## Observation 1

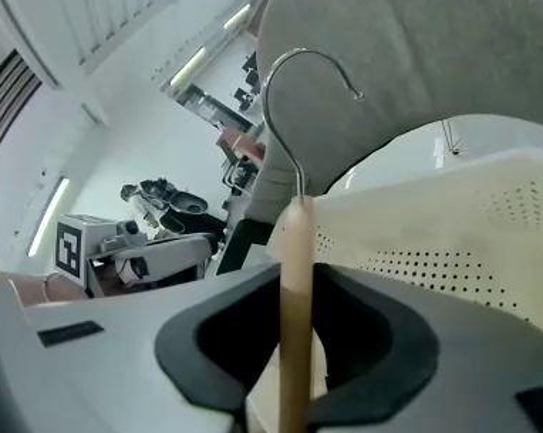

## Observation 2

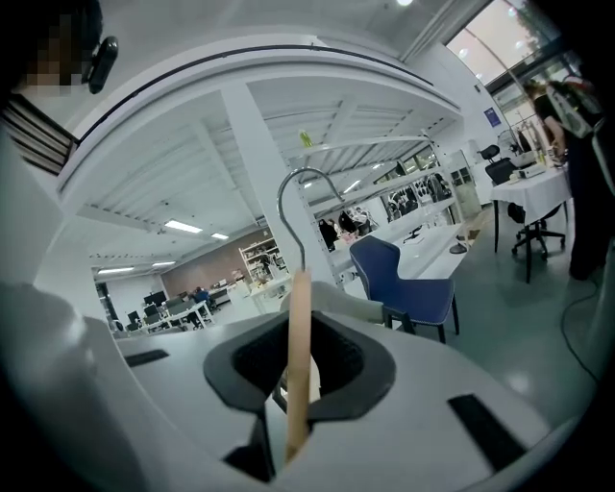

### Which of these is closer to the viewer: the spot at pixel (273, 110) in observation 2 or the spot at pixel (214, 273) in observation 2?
The spot at pixel (273, 110) in observation 2 is nearer the lens.

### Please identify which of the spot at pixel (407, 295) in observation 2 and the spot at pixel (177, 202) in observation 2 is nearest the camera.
The spot at pixel (407, 295) in observation 2.

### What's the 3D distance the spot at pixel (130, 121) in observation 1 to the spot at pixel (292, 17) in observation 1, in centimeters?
About 377.5 cm.

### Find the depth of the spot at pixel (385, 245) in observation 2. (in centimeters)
Looks like 93.1 cm.

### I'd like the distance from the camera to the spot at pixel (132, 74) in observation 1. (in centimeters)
Estimated at 282.9 cm.

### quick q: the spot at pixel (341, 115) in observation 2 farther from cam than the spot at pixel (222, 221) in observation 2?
no

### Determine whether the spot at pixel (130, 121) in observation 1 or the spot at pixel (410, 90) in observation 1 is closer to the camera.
The spot at pixel (410, 90) in observation 1 is closer to the camera.

